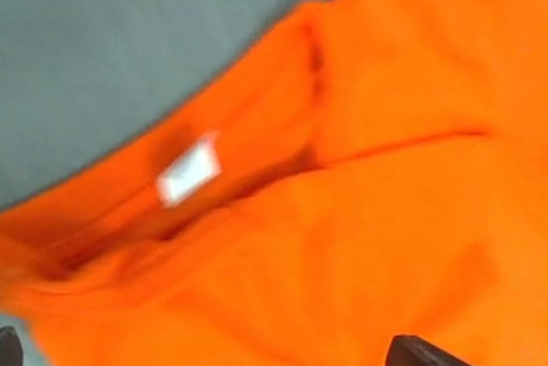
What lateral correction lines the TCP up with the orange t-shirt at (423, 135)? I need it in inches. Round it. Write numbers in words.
Right: four inches.

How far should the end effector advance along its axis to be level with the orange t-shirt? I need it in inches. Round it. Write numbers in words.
Seven inches.

